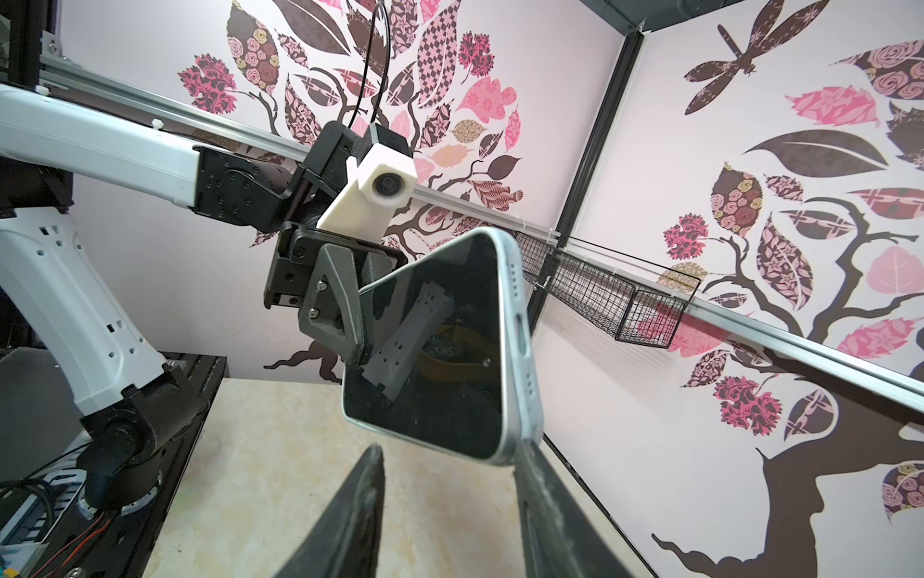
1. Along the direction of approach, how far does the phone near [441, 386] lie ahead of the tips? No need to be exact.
0.03 metres
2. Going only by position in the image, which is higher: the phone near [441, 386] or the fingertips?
the phone near [441, 386]
